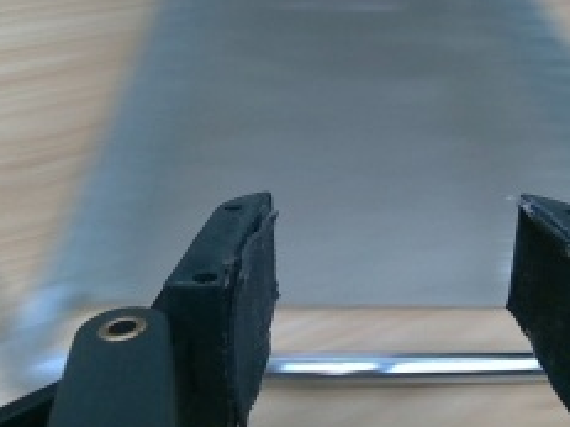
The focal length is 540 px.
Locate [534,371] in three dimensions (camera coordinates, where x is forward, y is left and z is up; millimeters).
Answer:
(180, -87, -56)

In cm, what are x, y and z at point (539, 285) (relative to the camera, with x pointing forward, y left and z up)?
(8.8, -4.4, -1.2)

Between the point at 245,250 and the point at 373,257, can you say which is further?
the point at 373,257

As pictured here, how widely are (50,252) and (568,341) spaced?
0.629 ft

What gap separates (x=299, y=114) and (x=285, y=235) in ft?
0.281

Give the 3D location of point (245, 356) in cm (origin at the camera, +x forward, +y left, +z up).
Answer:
(8.2, 0.6, -2.2)

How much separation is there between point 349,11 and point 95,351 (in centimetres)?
35.1

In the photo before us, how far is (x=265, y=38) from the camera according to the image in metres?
0.340

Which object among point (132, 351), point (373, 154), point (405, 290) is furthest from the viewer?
point (373, 154)

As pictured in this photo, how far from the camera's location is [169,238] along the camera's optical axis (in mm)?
222

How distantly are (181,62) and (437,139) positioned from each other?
154 mm

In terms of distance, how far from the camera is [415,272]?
0.211 m

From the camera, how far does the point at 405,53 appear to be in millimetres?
333

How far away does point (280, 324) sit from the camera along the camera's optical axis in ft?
0.636

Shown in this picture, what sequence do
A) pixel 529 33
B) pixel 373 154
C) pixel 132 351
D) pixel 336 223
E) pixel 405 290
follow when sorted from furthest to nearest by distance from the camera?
pixel 529 33, pixel 373 154, pixel 336 223, pixel 405 290, pixel 132 351

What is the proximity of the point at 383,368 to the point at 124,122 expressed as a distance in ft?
0.580

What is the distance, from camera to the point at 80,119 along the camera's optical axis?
277 millimetres

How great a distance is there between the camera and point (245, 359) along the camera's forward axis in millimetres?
82

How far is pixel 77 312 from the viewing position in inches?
7.79

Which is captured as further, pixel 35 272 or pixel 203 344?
pixel 35 272

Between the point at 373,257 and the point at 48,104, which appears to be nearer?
the point at 373,257

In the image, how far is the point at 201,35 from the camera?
1.111 ft

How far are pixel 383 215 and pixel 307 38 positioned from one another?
0.160 meters
